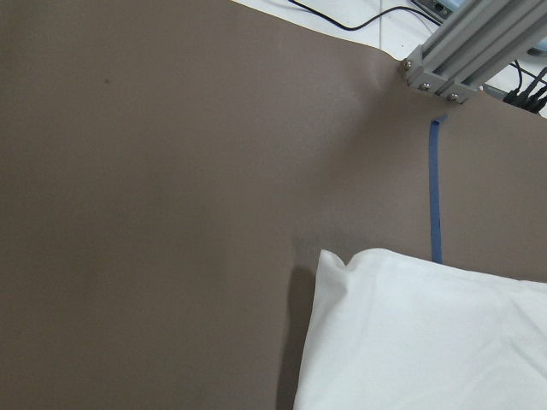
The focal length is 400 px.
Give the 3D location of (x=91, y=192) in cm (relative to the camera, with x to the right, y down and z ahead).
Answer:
(-11.5, -0.9, 25.2)

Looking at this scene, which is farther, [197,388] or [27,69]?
[27,69]

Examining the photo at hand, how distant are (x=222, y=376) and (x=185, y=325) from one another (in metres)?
0.038

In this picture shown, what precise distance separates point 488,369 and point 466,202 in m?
0.139

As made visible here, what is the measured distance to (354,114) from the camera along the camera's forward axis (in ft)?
1.135

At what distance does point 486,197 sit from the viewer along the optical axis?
36.4 cm

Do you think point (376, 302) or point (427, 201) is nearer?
point (376, 302)

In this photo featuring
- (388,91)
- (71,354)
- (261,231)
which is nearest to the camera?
(71,354)

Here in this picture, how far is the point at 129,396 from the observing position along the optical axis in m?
0.221

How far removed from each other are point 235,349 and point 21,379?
116 mm

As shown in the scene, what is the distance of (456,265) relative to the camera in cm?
32.8

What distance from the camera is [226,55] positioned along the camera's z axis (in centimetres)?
32.4

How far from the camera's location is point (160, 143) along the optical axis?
279mm

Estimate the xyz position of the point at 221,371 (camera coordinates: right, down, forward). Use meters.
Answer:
(-0.032, 0.099, 0.241)

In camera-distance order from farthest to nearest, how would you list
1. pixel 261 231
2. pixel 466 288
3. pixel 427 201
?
1. pixel 427 201
2. pixel 466 288
3. pixel 261 231

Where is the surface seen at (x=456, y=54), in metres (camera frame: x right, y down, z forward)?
(0.157, -0.132, 0.341)

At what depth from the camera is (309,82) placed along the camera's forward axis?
0.342 meters

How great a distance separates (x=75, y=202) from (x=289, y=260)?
0.472ft

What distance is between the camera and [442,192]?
0.349 meters

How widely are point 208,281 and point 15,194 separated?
0.417 feet

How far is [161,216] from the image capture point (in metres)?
0.261

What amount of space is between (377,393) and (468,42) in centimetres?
28.4
